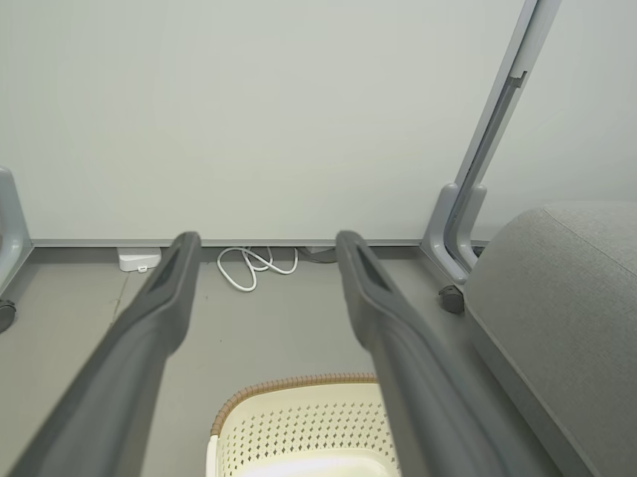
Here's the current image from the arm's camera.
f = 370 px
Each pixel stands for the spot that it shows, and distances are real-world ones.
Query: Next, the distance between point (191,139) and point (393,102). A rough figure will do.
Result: 0.41 m
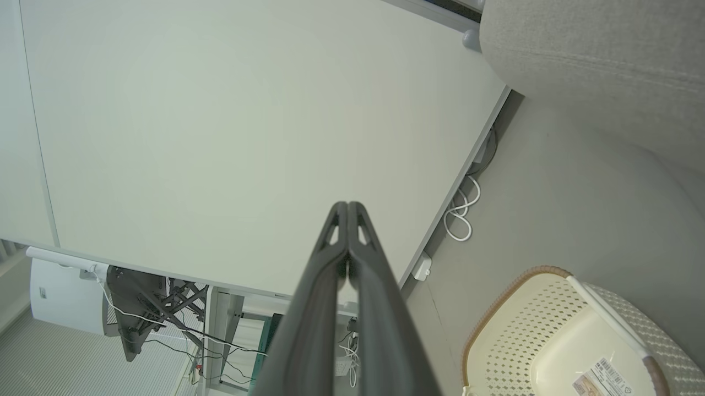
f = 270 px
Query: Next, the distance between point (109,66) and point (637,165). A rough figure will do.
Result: 1.09 m
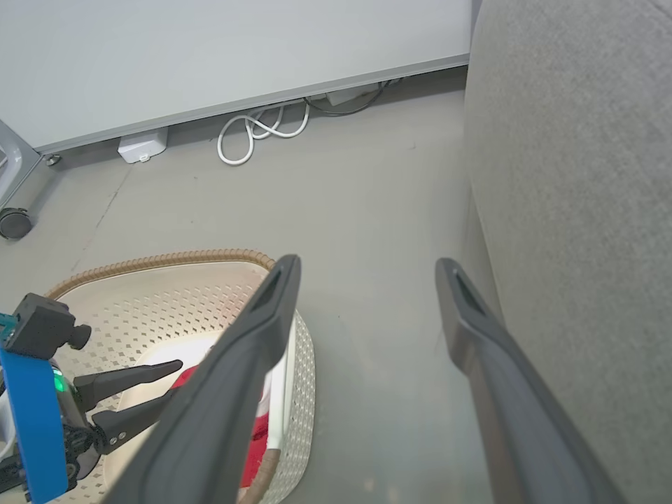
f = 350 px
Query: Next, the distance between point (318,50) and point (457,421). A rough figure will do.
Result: 0.60 m
